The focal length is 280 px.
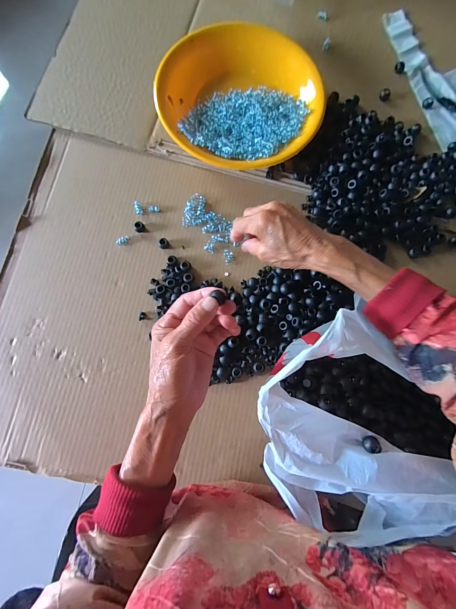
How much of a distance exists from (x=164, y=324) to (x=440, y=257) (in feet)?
1.374

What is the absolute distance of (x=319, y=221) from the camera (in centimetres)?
42.4

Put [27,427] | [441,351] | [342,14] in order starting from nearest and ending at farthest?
1. [441,351]
2. [27,427]
3. [342,14]

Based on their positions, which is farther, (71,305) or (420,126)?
(420,126)

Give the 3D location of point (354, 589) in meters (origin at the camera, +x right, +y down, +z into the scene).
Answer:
(0.093, 0.208, 0.208)

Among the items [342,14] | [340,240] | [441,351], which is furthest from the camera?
[342,14]

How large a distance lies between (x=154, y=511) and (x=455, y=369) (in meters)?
0.306

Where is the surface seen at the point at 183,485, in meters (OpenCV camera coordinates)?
(-0.055, 0.224, 0.352)

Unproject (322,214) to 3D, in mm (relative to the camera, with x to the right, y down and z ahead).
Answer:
(140, -133, 420)

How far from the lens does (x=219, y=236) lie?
0.415 metres

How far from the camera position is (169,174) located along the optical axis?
17.08 inches

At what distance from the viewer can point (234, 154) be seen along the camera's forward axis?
40.3 centimetres

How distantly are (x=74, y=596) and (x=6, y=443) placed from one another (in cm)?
20.6

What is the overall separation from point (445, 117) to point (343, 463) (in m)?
0.553

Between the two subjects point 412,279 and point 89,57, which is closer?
point 412,279

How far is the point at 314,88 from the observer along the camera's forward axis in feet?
1.407

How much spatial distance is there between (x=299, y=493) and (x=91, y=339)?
0.316 m

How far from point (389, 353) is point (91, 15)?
67.8 cm

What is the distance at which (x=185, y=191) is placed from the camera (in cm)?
43.0

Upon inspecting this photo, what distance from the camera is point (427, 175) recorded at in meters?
0.423

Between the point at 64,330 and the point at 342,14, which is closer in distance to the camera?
the point at 64,330

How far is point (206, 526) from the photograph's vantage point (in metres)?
0.263

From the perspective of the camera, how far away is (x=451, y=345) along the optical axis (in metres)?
0.249
